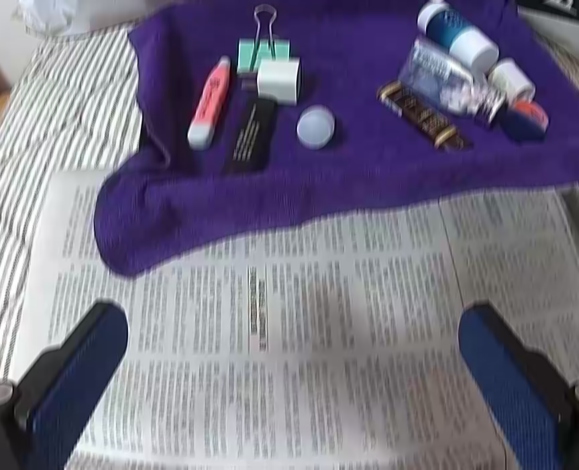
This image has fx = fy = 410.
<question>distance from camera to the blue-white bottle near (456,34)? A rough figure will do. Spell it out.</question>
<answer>twenty-nine centimetres</answer>
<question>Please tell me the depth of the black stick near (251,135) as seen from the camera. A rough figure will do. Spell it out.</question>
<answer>twenty-seven centimetres</answer>
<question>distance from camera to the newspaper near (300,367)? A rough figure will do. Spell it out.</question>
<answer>twenty-one centimetres</answer>
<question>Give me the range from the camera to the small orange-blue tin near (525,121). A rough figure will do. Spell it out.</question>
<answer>twenty-six centimetres</answer>
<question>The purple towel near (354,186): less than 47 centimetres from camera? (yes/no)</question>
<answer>yes</answer>
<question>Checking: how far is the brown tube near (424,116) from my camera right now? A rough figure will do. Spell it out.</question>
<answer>twenty-seven centimetres</answer>
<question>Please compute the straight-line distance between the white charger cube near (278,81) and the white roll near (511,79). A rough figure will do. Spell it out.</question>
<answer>eighteen centimetres</answer>
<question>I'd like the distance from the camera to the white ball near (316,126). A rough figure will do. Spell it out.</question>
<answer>twenty-six centimetres</answer>
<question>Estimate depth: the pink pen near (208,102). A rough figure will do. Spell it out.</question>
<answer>twenty-eight centimetres</answer>
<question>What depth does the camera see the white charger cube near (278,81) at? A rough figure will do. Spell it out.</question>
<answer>twenty-eight centimetres</answer>
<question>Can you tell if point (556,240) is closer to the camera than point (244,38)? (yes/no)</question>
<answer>yes</answer>
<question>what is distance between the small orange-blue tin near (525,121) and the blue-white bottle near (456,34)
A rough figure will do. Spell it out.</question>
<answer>ten centimetres</answer>
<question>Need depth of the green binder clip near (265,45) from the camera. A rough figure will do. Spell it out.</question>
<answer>thirty centimetres</answer>
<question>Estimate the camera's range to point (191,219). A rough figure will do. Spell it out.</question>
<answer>twenty-four centimetres</answer>
